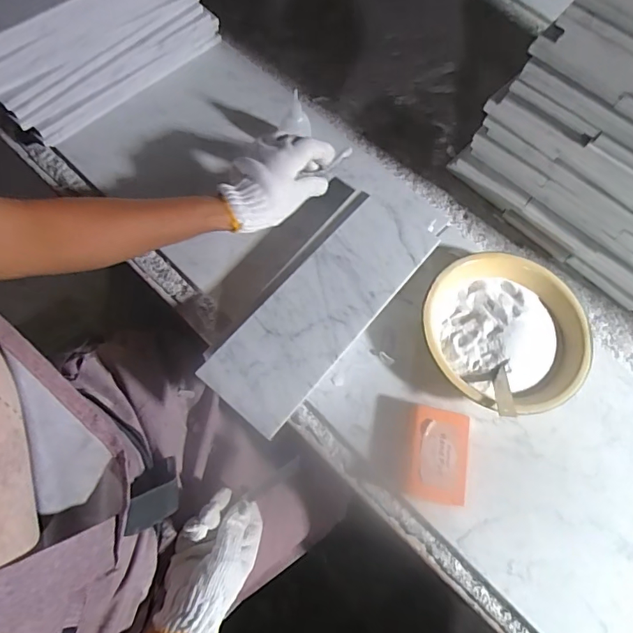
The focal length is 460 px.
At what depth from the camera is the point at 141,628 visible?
0.441 metres

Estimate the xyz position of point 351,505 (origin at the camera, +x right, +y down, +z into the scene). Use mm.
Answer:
(101, 551, 1343)

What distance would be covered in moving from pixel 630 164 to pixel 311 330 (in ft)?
1.229

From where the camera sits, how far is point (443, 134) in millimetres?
697

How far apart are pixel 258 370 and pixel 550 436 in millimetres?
340

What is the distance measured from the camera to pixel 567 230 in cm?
59.3

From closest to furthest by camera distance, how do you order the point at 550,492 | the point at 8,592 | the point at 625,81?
the point at 8,592 → the point at 625,81 → the point at 550,492

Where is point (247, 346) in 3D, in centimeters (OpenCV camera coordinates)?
(-7.3, 3.2, 48.9)

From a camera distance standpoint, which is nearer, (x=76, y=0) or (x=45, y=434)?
(x=45, y=434)

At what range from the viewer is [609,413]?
0.543 m

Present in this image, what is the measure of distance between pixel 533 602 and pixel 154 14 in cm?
87.0

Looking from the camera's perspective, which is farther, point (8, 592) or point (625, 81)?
point (625, 81)

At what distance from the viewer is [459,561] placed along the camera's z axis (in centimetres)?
48.0

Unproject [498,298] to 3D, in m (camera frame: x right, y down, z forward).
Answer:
(0.218, -0.021, 0.554)

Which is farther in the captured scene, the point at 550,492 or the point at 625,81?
the point at 550,492

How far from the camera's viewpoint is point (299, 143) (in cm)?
51.5

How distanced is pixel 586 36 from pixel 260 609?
1.353m

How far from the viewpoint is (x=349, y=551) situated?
1.315 metres

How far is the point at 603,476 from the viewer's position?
0.514 m

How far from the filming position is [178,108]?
0.686 metres

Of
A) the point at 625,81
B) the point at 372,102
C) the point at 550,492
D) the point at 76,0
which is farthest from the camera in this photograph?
the point at 372,102

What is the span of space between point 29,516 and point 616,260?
646 mm

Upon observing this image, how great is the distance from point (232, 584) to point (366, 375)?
0.840 ft
